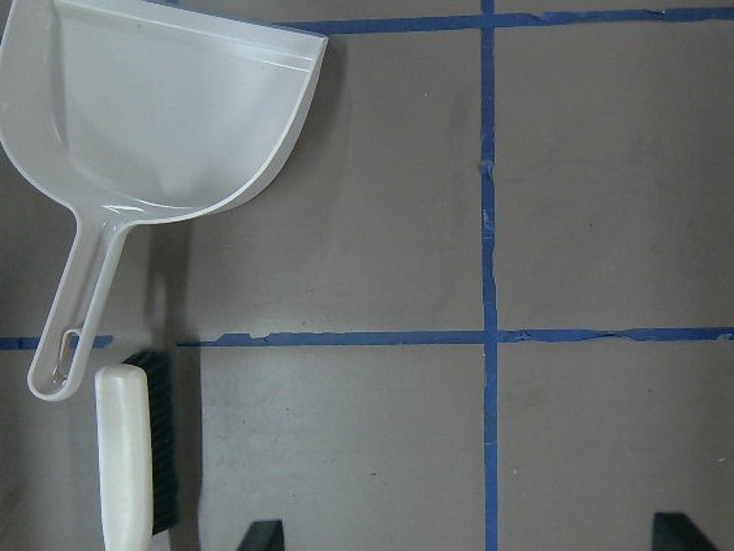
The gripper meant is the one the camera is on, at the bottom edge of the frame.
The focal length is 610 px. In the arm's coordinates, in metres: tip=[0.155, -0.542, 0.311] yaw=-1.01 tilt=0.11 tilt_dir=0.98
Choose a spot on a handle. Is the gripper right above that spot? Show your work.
Handle: at (56, 371)
Going straight down, the gripper lands at: (455, 383)
Gap right in the image ≈ -0.266 m
Gap up in the image ≈ 0.023 m
Image right, in the arm's axes = (cos(yaw), sin(yaw)) = (cos(-1.01), sin(-1.01)) = (0.532, -0.847)
Image up, in the arm's axes = (-sin(yaw), cos(yaw)) = (0.847, 0.532)
Move = gap right · image right + gap up · image up = -0.266 · (0.532, -0.847) + 0.023 · (0.847, 0.532) = (-0.122, 0.238) m
Goal = tip + move = (0.155, -0.542) + (-0.122, 0.238) = (0.033, -0.304) m
Distance to move = √((-0.122)² + 0.238²) = 0.267 m
Lined up (within 0.02 m)? 0.267 ≥ 0.02, so no
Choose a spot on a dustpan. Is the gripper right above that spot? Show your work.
Dustpan: at (149, 113)
Going straight down, the gripper lands at: (455, 383)
Gap right in the image ≈ -0.231 m
Gap up in the image ≈ 0.215 m
Image right, in the arm's axes = (cos(yaw), sin(yaw)) = (cos(-1.01), sin(-1.01)) = (0.532, -0.847)
Image up, in the arm's axes = (-sin(yaw), cos(yaw)) = (0.847, 0.532)
Move = gap right · image right + gap up · image up = -0.231 · (0.532, -0.847) + 0.215 · (0.847, 0.532) = (0.059, 0.310) m
Goal = tip + move = (0.155, -0.542) + (0.059, 0.310) = (0.214, -0.232) m
Distance to move = √(0.059² + 0.310²) = 0.316 m
Lined up (within 0.02 m)? 0.316 ≥ 0.02, so no
